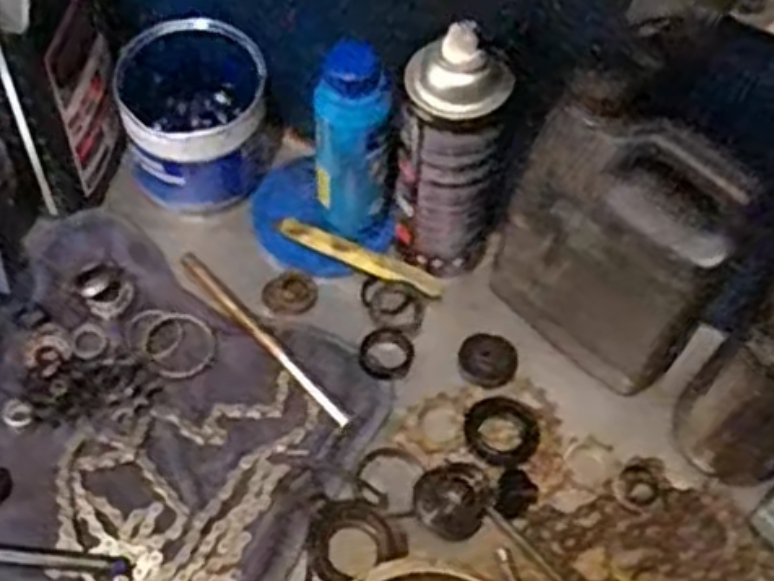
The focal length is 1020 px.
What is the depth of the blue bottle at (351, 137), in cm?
65.5
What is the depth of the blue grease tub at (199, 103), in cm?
72.6
